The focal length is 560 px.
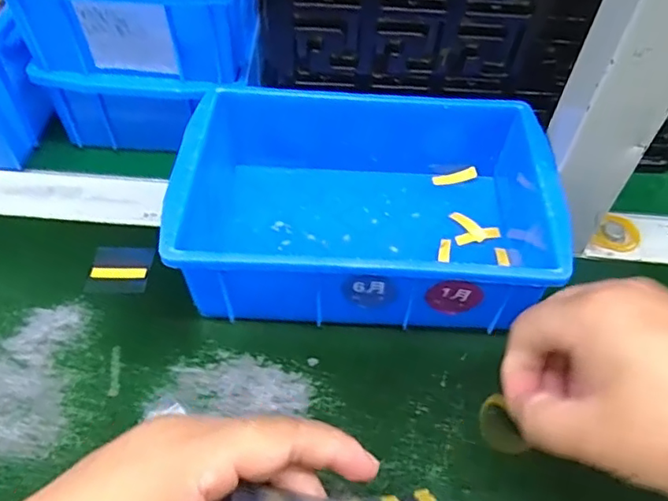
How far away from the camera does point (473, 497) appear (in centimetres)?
25.5

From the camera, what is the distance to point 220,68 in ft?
1.124

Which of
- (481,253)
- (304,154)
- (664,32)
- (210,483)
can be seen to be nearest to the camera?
(210,483)

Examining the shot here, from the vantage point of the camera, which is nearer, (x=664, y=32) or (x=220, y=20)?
(x=664, y=32)

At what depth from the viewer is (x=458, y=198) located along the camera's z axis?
1.192 feet

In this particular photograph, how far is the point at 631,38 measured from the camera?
0.776 feet

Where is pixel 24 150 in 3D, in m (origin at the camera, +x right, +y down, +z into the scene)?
(-0.203, -0.066, 0.382)

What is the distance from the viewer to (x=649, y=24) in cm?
22.9

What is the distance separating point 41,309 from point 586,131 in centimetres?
30.4

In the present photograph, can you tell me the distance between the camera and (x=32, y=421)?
0.274 m

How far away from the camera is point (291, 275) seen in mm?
269

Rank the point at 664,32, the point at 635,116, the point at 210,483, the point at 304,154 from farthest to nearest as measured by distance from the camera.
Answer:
the point at 304,154, the point at 635,116, the point at 664,32, the point at 210,483

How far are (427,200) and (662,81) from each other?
0.152 m

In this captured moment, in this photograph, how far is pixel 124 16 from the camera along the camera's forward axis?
1.048 ft

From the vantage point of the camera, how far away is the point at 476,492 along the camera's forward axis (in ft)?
0.841

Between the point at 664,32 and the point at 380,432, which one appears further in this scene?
the point at 380,432

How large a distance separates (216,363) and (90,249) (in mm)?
112

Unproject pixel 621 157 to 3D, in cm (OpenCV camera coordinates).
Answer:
(15.3, -4.9, 28.9)

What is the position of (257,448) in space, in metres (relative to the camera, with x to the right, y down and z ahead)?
(-0.025, 0.067, 0.190)

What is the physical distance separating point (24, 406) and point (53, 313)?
2.16 inches

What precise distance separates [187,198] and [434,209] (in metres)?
0.157

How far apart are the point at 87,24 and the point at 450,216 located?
0.784ft

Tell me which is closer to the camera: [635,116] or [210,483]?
[210,483]
